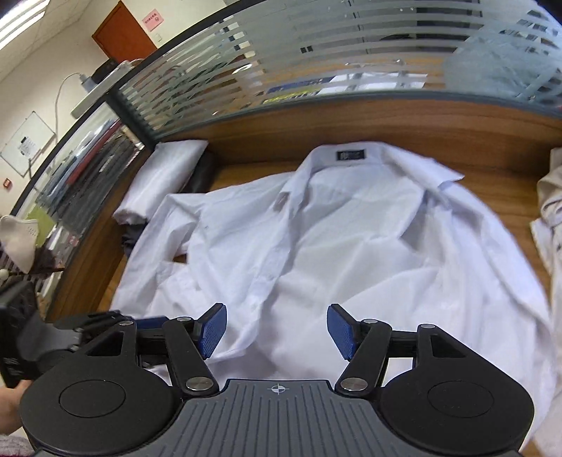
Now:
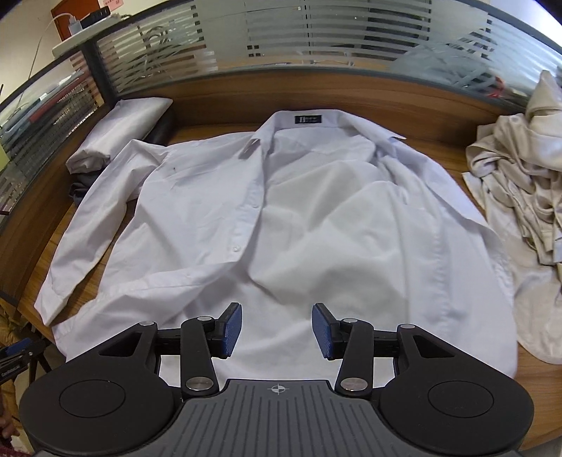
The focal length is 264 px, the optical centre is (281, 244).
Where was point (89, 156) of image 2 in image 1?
[130, 214]
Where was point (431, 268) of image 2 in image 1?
hidden
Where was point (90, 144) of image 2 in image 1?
[129, 201]
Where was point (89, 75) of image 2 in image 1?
[121, 123]
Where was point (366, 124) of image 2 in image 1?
[414, 164]
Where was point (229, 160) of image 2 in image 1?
[262, 214]
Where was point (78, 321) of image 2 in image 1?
hidden
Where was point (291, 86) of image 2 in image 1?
[325, 118]
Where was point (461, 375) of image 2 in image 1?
on the gripper
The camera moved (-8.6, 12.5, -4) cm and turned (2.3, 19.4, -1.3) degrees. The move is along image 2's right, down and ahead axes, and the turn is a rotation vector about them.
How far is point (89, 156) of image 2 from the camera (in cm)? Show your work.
Same point in image 1: (130, 214)
Lens distortion: too large to triangulate
Estimated depth ~ 42.2 cm
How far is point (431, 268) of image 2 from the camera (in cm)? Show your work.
Same point in image 1: hidden, so can't triangulate
Estimated depth ~ 25.1 cm
